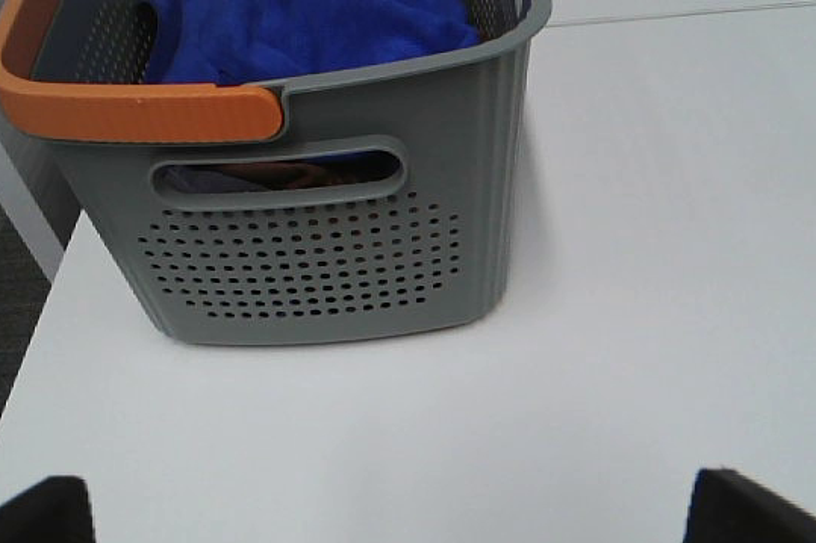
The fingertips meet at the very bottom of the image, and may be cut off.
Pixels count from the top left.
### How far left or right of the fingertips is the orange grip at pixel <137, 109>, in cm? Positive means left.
10.3

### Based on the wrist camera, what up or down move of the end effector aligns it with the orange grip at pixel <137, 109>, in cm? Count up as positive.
4.7

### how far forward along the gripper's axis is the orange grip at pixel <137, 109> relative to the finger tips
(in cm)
23.0

